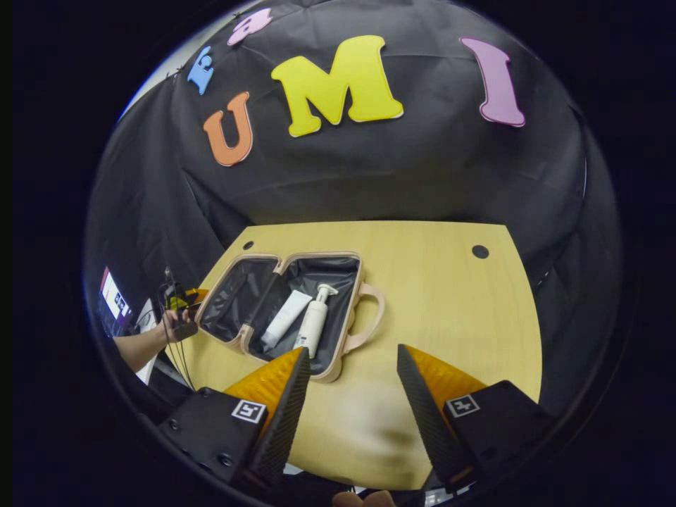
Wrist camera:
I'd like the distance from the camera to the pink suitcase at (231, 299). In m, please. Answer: Approximately 0.570 m.
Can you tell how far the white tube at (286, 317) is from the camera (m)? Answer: Maybe 0.500 m.
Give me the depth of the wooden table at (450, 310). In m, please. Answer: Roughly 0.466 m from the viewpoint.
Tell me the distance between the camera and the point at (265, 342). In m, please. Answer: That's 0.473 m.
